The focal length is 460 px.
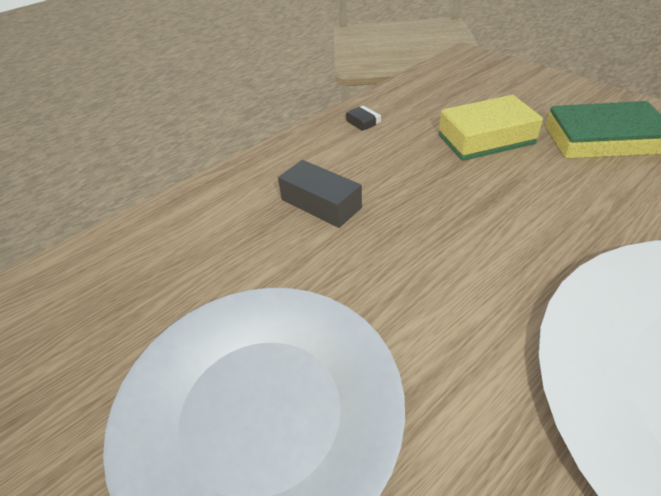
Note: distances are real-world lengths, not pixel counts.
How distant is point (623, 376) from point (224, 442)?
24.9 cm

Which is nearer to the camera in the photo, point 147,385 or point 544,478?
point 544,478

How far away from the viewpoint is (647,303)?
0.321 m

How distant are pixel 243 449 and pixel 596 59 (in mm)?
2674

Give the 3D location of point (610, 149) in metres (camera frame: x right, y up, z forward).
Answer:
(0.273, 0.096, 0.450)

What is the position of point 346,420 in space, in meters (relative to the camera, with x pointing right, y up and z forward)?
(0.010, -0.104, 0.278)

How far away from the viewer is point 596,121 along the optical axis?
45.9 cm

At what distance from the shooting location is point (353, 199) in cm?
40.7

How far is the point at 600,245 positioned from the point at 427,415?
0.212 metres

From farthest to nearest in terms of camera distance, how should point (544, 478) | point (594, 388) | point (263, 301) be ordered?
point (263, 301), point (594, 388), point (544, 478)

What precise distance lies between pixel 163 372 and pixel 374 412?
14.0 centimetres

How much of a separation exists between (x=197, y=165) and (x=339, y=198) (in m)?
1.588

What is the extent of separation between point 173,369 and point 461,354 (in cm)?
19.3

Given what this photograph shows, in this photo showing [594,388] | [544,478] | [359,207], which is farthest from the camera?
[359,207]

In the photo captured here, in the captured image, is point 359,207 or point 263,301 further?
point 359,207

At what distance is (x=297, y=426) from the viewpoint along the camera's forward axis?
0.916 ft

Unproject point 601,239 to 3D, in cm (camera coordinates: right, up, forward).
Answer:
(22.3, 0.7, 37.8)

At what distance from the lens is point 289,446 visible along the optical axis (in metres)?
0.271

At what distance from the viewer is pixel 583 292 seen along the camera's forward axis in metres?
0.324

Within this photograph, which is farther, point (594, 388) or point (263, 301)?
point (263, 301)

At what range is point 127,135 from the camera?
2.071m

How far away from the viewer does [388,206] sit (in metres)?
0.426

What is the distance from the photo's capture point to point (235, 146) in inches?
76.41
